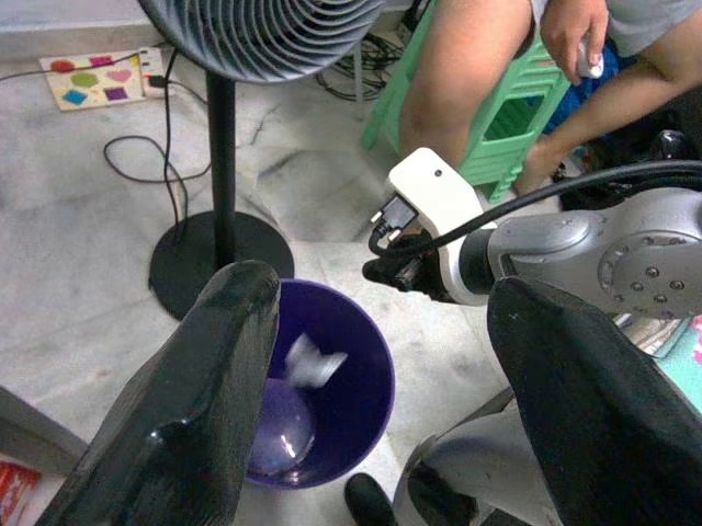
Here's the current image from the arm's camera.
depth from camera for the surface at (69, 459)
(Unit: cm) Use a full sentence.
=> The depth of the surface at (69, 459) is 63.3 cm.
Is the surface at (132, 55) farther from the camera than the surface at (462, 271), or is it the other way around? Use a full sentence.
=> Measured from the camera, the farther of the surface at (132, 55) and the surface at (462, 271) is the surface at (132, 55).
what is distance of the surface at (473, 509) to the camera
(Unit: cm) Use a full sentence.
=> The surface at (473, 509) has a depth from the camera of 44.5 cm.
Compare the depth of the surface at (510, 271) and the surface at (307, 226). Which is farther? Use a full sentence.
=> When the surface at (510, 271) and the surface at (307, 226) are compared by camera distance, the farther is the surface at (307, 226).
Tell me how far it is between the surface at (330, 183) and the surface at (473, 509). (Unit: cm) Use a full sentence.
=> The surface at (330, 183) and the surface at (473, 509) sit about 84.6 cm from each other.
